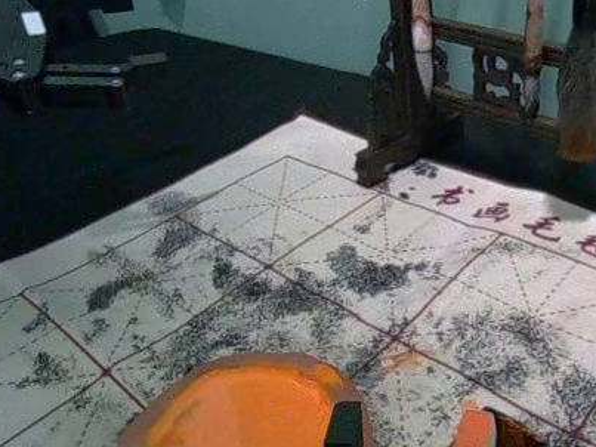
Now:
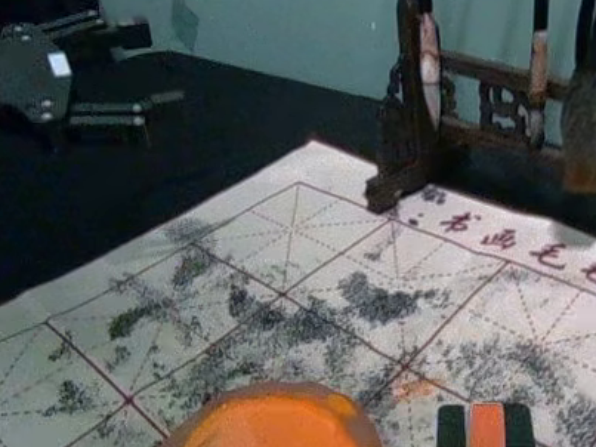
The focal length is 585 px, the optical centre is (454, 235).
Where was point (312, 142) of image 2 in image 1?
[301, 117]
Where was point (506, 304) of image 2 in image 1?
[499, 275]
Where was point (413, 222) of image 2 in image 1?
[404, 196]
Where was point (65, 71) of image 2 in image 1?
[40, 31]
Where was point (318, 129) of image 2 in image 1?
[307, 104]
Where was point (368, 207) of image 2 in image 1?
[358, 181]
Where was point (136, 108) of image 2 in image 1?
[115, 70]
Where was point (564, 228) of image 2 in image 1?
[558, 201]
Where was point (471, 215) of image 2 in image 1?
[463, 188]
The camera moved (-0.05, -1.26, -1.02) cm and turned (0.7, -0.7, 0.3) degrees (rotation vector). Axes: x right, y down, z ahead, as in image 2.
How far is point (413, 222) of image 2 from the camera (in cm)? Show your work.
In image 1: (404, 196)
Lens distortion: small
Corrected for the turn = (404, 196) rotated by (-0.7, 0.7, -0.3) degrees = (411, 203)
Parallax in y = 203 − 222 = -19 px
Pixels from centre = 203 − 235 = -32 px
Depth = (focal length × move down − pixels from centre × move ahead) / parallax = (585 × (-1.26) − (-32) × (-1.02)) / (-19) = (-737.1 − 32.64) / (-19) = -769.74 / (-19) = 40.5 cm
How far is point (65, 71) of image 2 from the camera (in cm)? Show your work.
In image 1: (40, 31)
Lens distortion: too large to triangulate
Depth by eye ≈ 31.8 cm
